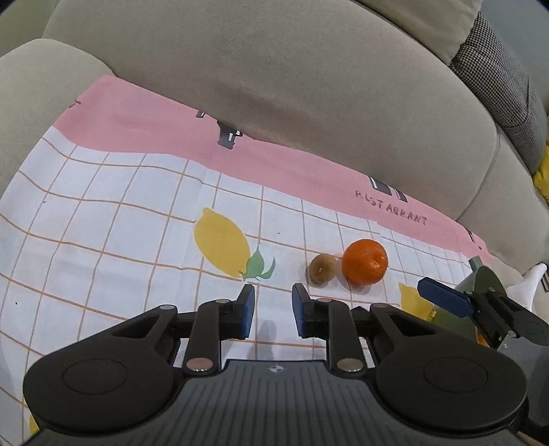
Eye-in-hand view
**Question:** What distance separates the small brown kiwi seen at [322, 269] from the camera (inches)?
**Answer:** 8.9

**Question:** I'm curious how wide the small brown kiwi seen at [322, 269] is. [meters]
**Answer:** 0.027

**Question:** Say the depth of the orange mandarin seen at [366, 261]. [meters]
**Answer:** 0.232

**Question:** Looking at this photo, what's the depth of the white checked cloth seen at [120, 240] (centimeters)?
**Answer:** 18.5

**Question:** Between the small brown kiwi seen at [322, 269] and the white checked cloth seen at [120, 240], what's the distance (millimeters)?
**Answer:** 178

